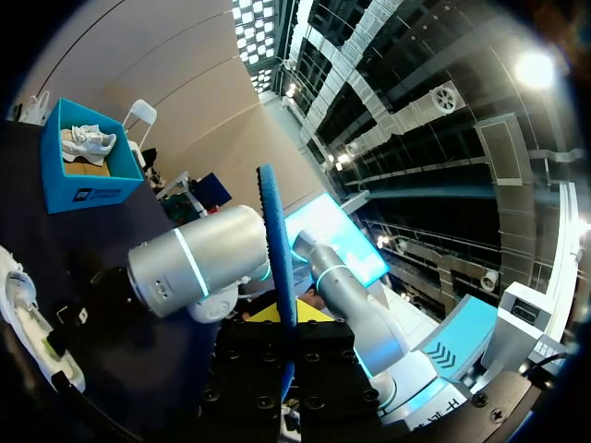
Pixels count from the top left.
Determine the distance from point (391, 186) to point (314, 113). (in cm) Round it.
453cm
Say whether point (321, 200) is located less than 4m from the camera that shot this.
Yes
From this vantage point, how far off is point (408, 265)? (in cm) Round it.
805cm
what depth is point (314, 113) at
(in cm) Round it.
756cm
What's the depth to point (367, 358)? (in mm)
243mm
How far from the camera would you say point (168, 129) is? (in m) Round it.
1.84m
